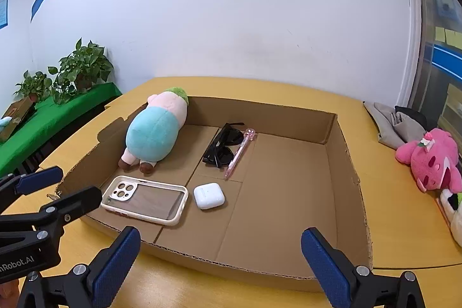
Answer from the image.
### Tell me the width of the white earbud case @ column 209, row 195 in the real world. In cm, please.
About 4.3 cm

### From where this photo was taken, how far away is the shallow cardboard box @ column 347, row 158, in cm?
About 25.4 cm

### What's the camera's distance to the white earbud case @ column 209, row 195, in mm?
About 276 mm

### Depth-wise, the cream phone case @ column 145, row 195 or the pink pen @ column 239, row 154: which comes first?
The cream phone case

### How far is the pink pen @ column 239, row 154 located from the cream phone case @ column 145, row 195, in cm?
About 18.9 cm

